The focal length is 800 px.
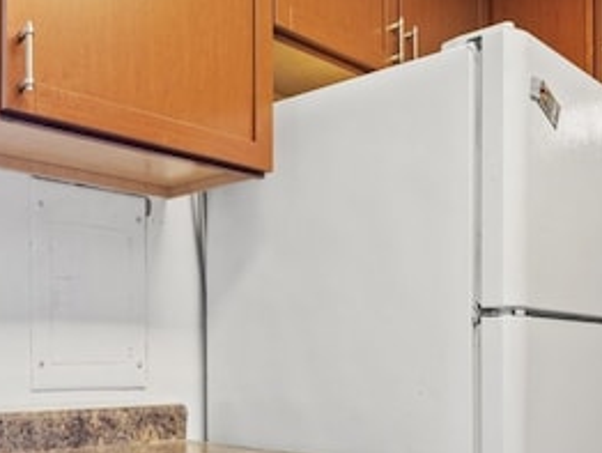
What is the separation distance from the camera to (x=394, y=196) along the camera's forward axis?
5.11 feet

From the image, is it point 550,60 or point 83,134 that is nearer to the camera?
point 83,134

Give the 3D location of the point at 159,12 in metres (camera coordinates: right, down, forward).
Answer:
(-0.25, -0.37, 1.46)

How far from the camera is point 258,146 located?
5.35 ft

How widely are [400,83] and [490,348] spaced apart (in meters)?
0.52

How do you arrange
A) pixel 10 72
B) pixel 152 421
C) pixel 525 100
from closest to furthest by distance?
pixel 10 72 < pixel 525 100 < pixel 152 421

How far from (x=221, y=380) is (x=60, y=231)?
0.50 meters

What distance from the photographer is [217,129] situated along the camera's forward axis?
5.07 feet

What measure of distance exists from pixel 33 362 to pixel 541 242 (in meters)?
1.00

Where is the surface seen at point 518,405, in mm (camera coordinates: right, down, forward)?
(366, 309, 1386)

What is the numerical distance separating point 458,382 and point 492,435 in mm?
107

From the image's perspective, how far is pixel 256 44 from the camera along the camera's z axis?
5.45 ft

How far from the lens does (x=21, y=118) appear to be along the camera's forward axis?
4.07ft

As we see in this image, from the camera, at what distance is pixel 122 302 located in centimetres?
177

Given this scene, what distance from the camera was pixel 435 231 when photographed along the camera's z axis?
149 cm

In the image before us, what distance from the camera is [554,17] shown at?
252 cm

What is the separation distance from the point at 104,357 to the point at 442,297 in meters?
0.74

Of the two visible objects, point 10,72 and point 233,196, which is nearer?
point 10,72

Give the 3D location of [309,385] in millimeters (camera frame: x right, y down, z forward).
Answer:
(15, 328, 1635)

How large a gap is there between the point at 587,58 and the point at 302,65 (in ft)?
3.04

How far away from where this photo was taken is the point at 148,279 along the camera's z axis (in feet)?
5.99

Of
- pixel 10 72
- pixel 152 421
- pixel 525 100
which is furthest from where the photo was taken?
pixel 152 421

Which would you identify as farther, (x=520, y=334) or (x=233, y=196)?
(x=233, y=196)
